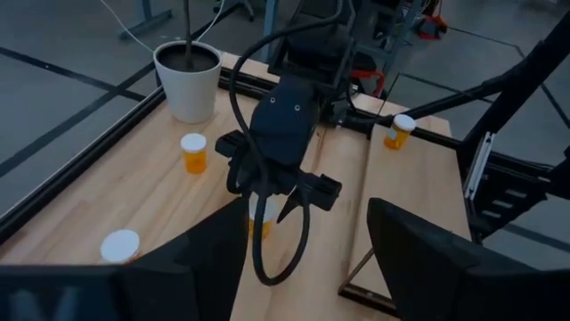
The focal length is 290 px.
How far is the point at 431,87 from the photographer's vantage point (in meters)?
2.871

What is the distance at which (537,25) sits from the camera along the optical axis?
504.1cm

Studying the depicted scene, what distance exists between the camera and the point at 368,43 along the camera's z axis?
8.984ft

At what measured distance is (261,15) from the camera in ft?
11.194

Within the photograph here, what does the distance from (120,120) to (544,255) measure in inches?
87.23

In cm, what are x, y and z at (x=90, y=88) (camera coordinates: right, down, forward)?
(-139.6, -52.8, 202.8)

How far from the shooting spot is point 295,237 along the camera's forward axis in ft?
1.637

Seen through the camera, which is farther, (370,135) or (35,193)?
(370,135)

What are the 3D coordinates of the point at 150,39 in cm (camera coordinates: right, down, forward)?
(-126.3, -114.5, 265.7)

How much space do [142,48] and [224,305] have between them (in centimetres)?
293.2

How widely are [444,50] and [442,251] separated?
4.290 metres

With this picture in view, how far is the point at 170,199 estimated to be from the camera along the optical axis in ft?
1.669

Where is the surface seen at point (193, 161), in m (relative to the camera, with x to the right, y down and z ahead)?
(-0.173, -0.002, 0.535)

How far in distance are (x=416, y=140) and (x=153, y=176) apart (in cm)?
57.9

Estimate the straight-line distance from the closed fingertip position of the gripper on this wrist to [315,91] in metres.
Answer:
0.207

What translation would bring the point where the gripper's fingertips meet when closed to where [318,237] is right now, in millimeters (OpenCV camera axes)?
(45, 112, 397)

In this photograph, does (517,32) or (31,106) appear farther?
(517,32)

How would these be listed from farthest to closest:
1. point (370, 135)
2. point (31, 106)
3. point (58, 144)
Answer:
point (31, 106) → point (58, 144) → point (370, 135)

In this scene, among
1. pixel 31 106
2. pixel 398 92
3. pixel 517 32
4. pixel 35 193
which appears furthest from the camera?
pixel 517 32

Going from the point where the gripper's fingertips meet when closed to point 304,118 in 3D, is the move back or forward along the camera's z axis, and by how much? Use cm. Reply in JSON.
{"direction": "forward", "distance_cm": 15.9}

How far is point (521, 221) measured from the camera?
1815 mm

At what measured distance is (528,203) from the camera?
713 mm

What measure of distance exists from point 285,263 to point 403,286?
0.403 m

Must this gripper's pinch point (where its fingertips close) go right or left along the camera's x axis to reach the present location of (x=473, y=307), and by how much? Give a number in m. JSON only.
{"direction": "right", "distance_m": 0.027}

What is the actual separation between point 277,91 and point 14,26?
332.1 cm

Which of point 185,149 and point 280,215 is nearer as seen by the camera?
point 280,215

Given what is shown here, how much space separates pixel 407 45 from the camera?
3517 millimetres
